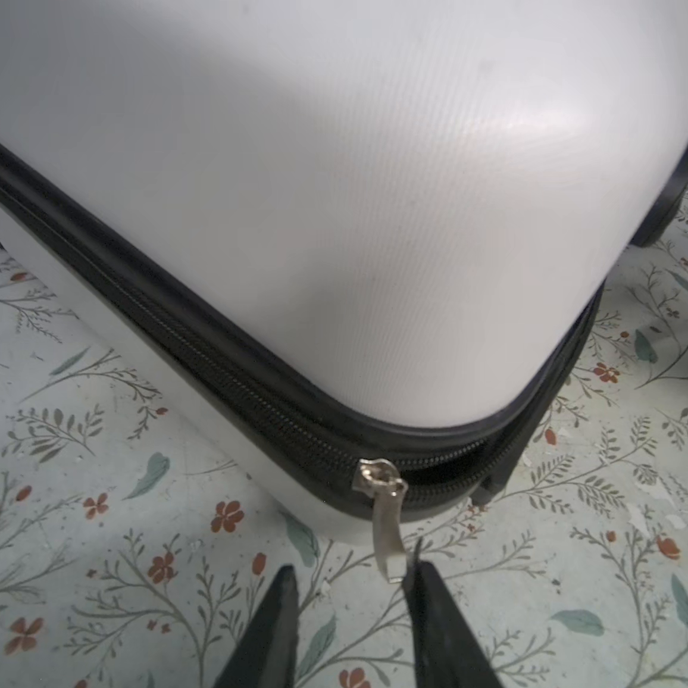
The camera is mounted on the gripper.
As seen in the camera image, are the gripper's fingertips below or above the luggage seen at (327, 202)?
Below
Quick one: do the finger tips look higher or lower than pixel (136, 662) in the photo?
Higher
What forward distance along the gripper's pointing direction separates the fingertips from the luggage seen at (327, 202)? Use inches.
0.6
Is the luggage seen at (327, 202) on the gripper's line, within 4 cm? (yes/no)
No
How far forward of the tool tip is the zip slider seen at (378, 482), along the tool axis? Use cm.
2.4
